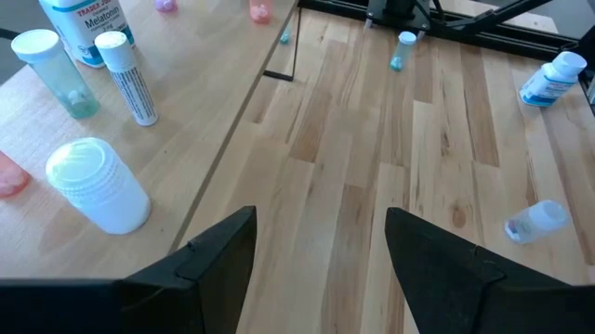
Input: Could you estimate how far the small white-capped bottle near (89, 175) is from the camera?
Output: 148 millimeters
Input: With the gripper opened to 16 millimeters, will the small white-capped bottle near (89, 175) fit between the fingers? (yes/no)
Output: No
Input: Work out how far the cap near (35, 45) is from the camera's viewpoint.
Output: 192 millimeters
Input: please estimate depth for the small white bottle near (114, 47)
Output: 181 millimeters
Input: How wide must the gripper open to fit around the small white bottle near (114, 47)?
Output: 17 millimeters
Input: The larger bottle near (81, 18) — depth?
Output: 236 millimeters
